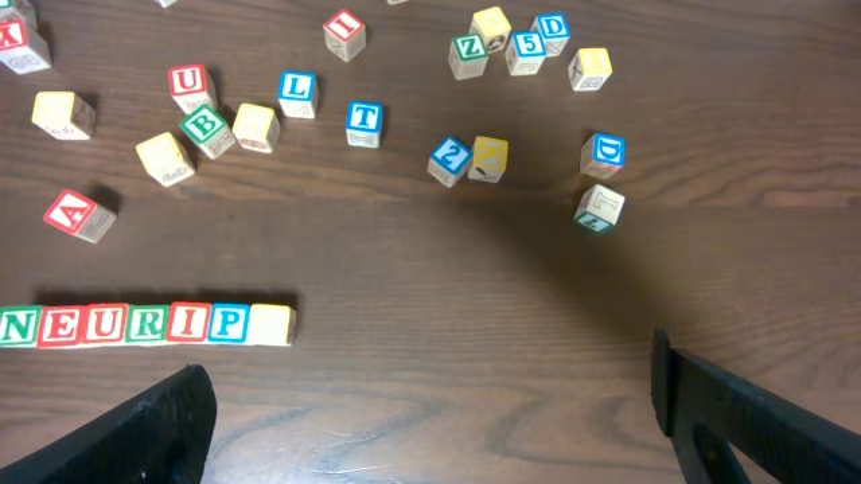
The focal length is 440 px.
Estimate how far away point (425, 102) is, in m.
0.442
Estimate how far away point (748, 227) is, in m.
0.441
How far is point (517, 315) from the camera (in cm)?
39.3
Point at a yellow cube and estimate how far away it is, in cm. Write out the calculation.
Location: (256, 125)
Opposite edges: (251, 149), (261, 106)
Apparent size = √((261 − 251)² + (149 − 106)²) = 44 px
Physical size ≈ 4.0 cm
Distance from the camera = focal length × physical size ÷ apparent size = 440 × 4.0 ÷ 44 = 40.0 cm
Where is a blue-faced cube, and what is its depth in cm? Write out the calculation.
Location: (366, 112)
Opposite edges: (364, 101), (364, 147)
Apparent size = 147 − 101 = 46 px
Physical size ≈ 4.1 cm
Distance from the camera = focal length × physical size ÷ apparent size = 440 × 4.1 ÷ 46 = 39.2 cm
